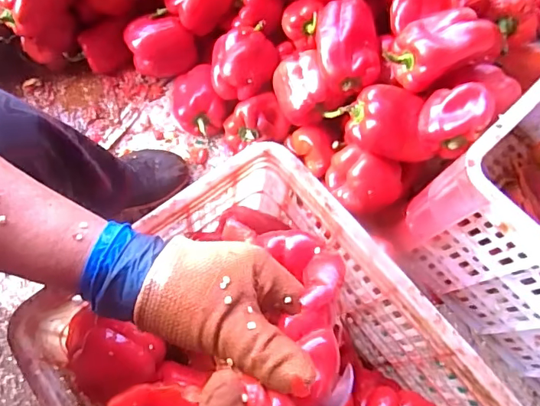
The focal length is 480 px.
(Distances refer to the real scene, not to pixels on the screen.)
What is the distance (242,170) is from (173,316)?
0.978 feet

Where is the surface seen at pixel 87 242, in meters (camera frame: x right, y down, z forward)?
(-0.109, 0.024, 0.279)

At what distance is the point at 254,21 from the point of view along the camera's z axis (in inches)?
31.21

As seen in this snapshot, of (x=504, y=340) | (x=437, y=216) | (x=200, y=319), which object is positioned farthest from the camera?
(x=504, y=340)

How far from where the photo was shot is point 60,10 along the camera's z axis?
79.3 centimetres

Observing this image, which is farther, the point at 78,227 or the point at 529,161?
the point at 529,161

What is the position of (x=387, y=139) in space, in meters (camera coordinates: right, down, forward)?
(0.155, -0.084, 0.673)

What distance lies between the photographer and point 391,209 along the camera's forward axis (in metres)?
0.822

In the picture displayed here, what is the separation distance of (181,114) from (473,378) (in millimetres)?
568

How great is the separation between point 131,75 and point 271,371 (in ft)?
2.390

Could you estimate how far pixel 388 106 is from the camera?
670mm

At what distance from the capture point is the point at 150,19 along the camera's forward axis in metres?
0.796

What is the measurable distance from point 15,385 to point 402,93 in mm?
703

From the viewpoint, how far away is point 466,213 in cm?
59.7

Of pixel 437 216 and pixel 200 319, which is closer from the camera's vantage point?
pixel 200 319

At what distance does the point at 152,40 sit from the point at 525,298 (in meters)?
0.654

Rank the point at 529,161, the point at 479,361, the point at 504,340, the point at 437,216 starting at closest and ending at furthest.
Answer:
the point at 479,361, the point at 437,216, the point at 504,340, the point at 529,161

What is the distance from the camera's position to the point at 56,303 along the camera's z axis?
0.488 metres

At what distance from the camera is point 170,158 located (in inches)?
31.42

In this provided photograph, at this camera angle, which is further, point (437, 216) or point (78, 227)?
point (437, 216)

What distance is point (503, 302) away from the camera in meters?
0.678

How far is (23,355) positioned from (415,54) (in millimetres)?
581

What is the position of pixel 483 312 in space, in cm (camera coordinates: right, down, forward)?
(30.7, 16.1, 74.2)
